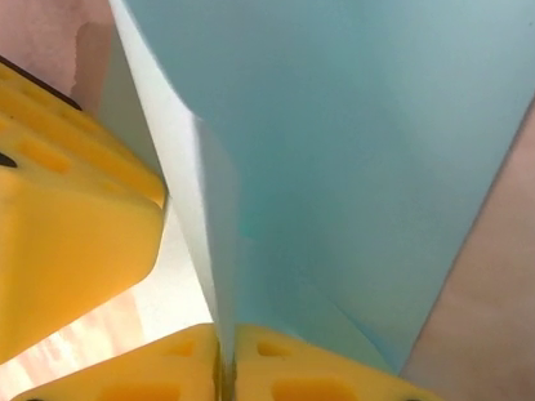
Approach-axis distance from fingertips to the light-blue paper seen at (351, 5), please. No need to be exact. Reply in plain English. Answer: 2 cm from the fingertips.
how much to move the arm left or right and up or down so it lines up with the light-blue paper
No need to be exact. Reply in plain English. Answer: 2 cm to the right and 6 cm up.
